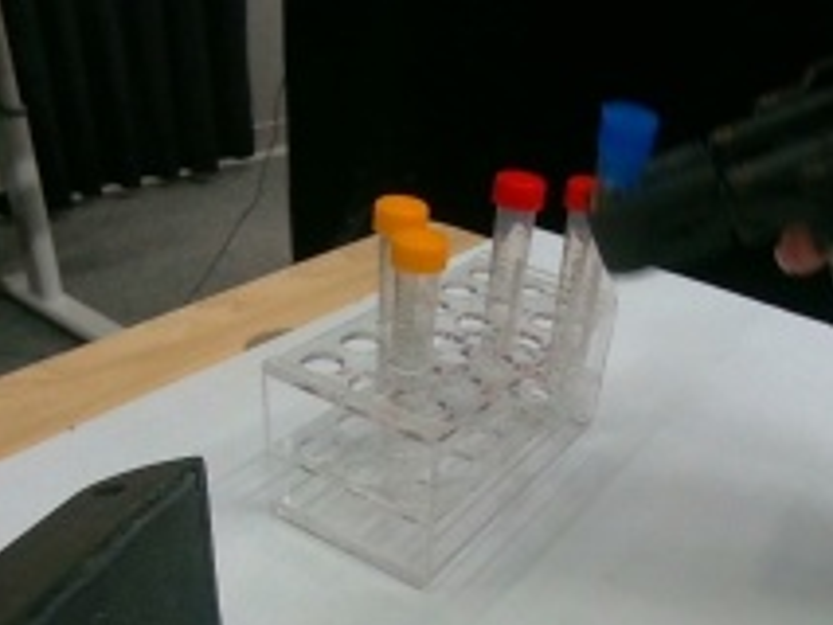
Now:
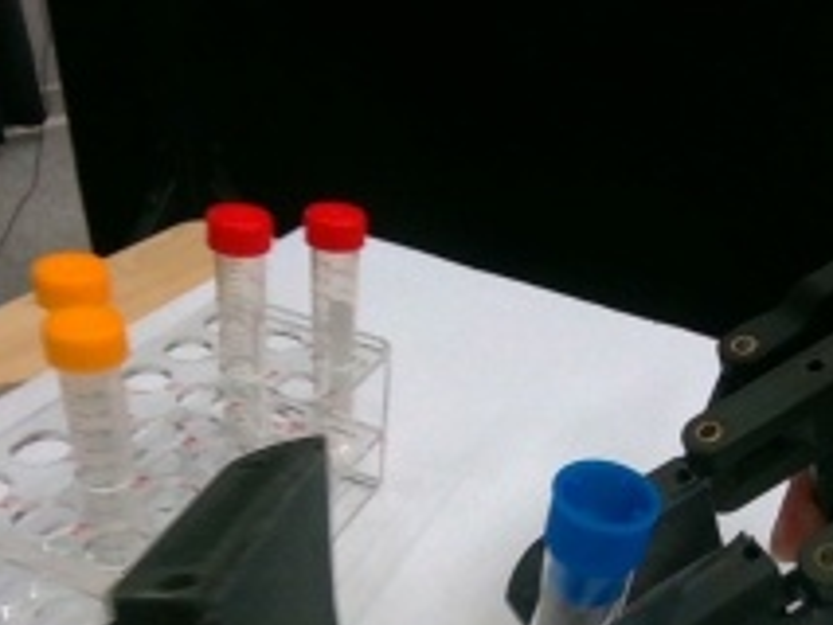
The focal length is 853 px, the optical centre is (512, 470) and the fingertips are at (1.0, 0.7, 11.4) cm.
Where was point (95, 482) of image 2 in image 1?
[405, 366]
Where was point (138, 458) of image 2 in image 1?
[435, 354]
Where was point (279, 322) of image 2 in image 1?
[530, 277]
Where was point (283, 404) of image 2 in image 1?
[534, 334]
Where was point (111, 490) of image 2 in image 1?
[414, 373]
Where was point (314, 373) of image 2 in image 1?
[557, 314]
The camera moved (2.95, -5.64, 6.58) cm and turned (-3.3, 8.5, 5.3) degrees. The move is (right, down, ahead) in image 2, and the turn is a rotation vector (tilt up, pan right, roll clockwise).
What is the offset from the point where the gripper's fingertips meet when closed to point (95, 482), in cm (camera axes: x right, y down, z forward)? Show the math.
In image 1: (405, 366)
Lens distortion: small
Corrected for the turn = (405, 366) rotated by (3.3, -8.5, -5.3) degrees = (260, 328)
Shift in x = 260 - 95 = 165 px
Pixels from centre = 260 - 512 = -252 px
Depth = (focal length * move right - pixels from centre * move ahead) / shift = (853 * 2.95 - (-252) * 6.58) / 165 = (2516.35 - (-1658.16)) / 165 = 4174.51 / 165 = 25.3 cm
Right of the camera = (x - centre x) * depth / focal length = (95 - 512) * 25.3 / 853 = -12.4 cm
Down from the camera = (y - centre y) * depth / focal length = (482 - 470) * 25.3 / 853 = 0.4 cm
Offset = (right, down, depth) - fingertips = (-12.4, 0.4, 25.3) - (1.0, 0.7, 11.4) = (-13.4, -0.3, 13.9) cm
Between the fingers? no
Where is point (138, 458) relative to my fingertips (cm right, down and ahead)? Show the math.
In image 1: (435, 354)
Lens distortion: small
Corrected for the turn = (435, 354) rotated by (3.3, -8.5, -5.3) degrees = (290, 314)
Shift in x = 290 - 138 = 152 px
Pixels from centre = 290 - 512 = -222 px
Depth = (focal length * move right - pixels from centre * move ahead) / shift = (853 * 2.95 - (-222) * 6.58) / 152 = (2516.35 - (-1460.76)) / 152 = 3977.11 / 152 = 26.2 cm
Right of the camera = (x - centre x) * depth / focal length = (138 - 512) * 26.2 / 853 = -11.5 cm
Down from the camera = (y - centre y) * depth / focal length = (458 - 470) * 26.2 / 853 = -0.4 cm
Offset = (right, down, depth) - fingertips = (-11.5, -0.4, 26.2) - (1.0, 0.7, 11.4) = (-12.5, -1.1, 14.8) cm
Between the fingers? no
